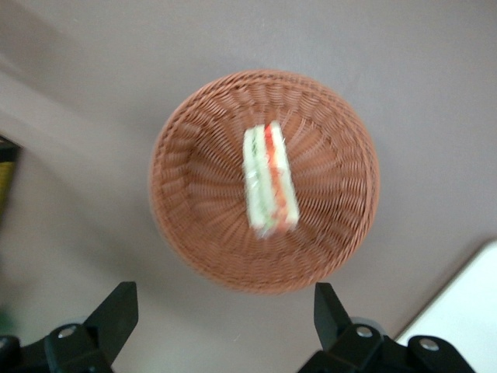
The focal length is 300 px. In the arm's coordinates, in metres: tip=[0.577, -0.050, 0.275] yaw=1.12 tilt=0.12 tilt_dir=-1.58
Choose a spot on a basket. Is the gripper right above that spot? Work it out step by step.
Basket: at (197, 184)
Where the gripper would land: (254, 207)
Error right in the picture ≈ -0.091 m
Error up in the picture ≈ 0.002 m
Picture right, in the arm's axes = (cos(yaw), sin(yaw)) = (cos(1.12), sin(1.12)) = (0.436, 0.900)
Picture up, in the arm's axes = (-sin(yaw), cos(yaw)) = (-0.900, 0.436)
Move = error right × picture right + error up × picture up = -0.091 × (0.436, 0.900) + 0.002 × (-0.900, 0.436) = (-0.041, -0.081) m
Goal = tip + move = (0.577, -0.050) + (-0.041, -0.081) = (0.536, -0.131) m
Distance to move = √((-0.041)² + (-0.081)²) = 0.091 m
Lined up (within 0.02 m)? 0.091 ≥ 0.02, so no
